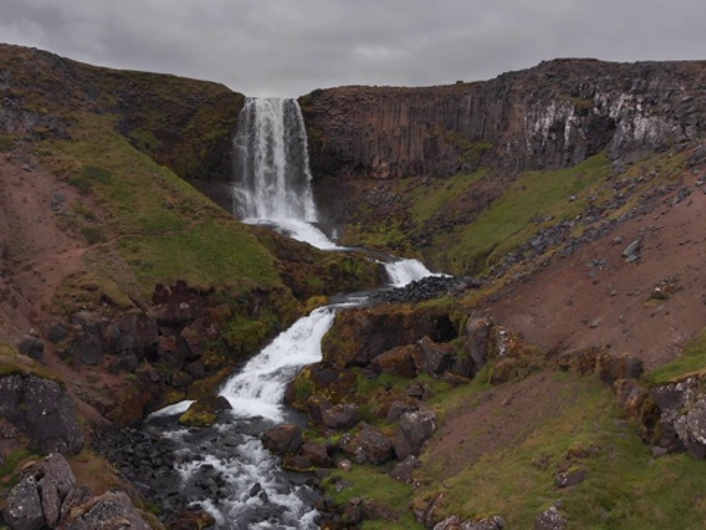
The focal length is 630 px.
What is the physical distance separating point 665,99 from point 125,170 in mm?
52441

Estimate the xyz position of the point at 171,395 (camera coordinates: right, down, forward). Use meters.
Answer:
(-11.69, 8.38, 39.84)

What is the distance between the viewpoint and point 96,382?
3755 centimetres

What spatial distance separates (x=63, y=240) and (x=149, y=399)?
57.1ft

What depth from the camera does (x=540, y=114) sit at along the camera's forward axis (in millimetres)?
76062

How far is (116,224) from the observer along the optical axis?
170 ft

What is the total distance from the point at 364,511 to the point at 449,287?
26171 mm

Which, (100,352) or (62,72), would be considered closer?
(100,352)

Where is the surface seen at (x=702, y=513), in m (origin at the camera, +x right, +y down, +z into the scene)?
(10.05, 7.16, 18.85)

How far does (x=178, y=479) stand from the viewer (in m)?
29.5

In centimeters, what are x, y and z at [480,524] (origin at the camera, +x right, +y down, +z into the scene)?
(410, 841, 2069)

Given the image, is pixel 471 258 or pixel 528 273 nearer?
pixel 528 273

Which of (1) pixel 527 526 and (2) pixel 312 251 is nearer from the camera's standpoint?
(1) pixel 527 526

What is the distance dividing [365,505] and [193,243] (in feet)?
104

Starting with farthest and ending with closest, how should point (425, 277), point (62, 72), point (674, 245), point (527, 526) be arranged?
point (62, 72) → point (425, 277) → point (674, 245) → point (527, 526)

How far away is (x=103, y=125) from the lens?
228 ft

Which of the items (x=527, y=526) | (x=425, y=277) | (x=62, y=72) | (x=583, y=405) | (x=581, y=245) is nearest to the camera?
(x=527, y=526)

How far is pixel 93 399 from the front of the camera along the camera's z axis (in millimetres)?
36255

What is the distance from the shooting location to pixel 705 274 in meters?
29.1

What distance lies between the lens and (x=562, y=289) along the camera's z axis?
1396 inches

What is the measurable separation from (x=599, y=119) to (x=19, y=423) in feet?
210

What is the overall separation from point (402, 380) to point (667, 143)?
37439mm

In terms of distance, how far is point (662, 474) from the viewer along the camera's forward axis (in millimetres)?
20600
